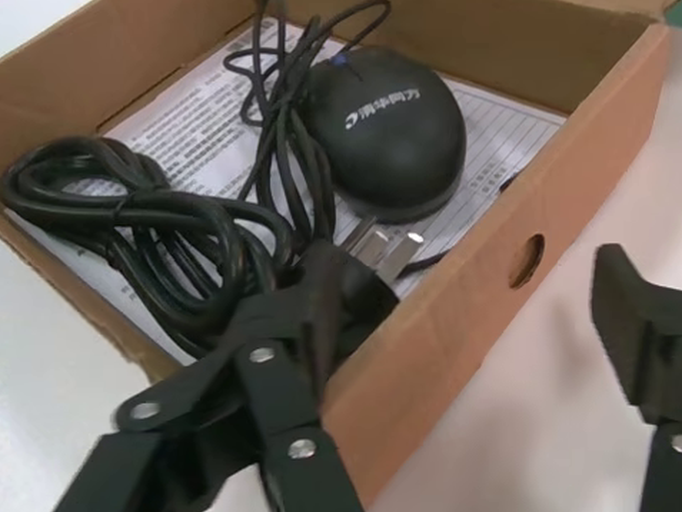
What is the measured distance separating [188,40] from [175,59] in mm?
13

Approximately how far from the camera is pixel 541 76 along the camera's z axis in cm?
26.6

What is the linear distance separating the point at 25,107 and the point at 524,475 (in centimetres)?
27.1

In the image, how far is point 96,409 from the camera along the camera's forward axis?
0.238m

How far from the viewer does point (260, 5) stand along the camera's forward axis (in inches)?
14.07

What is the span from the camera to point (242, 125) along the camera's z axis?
31.1cm

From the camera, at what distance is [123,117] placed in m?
0.332

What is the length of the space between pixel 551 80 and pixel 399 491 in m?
0.182

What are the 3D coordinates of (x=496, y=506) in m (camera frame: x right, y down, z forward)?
(0.048, 0.076, 0.184)

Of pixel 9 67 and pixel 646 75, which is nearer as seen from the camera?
pixel 646 75

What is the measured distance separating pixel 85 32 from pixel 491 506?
0.897 feet

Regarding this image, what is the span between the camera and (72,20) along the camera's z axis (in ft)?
0.991

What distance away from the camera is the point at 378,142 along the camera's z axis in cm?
23.3

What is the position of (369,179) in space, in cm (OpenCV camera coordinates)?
(1.2, -2.9, 23.5)

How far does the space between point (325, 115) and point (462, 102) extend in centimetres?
8.1

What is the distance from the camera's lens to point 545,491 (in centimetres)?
18.3

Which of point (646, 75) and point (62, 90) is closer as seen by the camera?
point (646, 75)

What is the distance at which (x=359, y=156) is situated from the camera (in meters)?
0.235

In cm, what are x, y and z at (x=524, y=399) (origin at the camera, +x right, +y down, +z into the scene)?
(6.1, 4.8, 20.1)

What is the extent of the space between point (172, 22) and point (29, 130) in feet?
0.289
